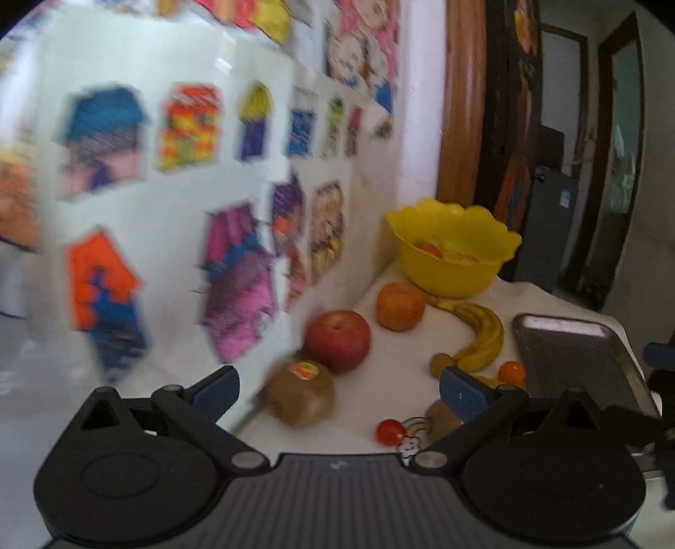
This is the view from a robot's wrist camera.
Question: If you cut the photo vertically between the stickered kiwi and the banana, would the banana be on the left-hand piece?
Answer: no

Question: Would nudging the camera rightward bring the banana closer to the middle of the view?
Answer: yes

